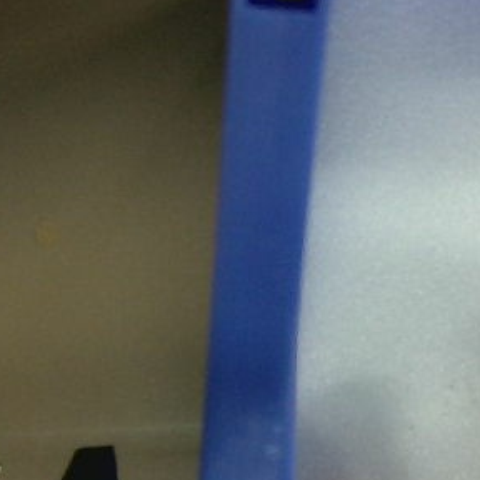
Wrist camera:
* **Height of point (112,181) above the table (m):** 0.00
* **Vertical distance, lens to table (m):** 0.23
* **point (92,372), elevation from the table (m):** 0.00
